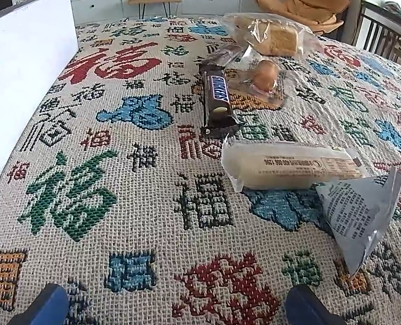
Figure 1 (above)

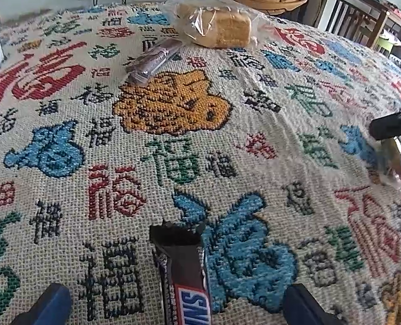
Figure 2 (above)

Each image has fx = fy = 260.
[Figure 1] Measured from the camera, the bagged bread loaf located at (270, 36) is 31 cm away.
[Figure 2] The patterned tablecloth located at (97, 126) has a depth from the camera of 17 cm.
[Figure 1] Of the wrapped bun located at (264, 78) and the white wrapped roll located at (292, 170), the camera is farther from the wrapped bun.
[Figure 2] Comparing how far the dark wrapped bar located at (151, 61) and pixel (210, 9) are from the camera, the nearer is the dark wrapped bar located at (151, 61).
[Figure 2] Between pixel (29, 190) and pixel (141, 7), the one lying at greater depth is pixel (141, 7).
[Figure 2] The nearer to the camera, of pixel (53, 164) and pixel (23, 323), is pixel (23, 323).
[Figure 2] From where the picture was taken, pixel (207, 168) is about 16 cm away.
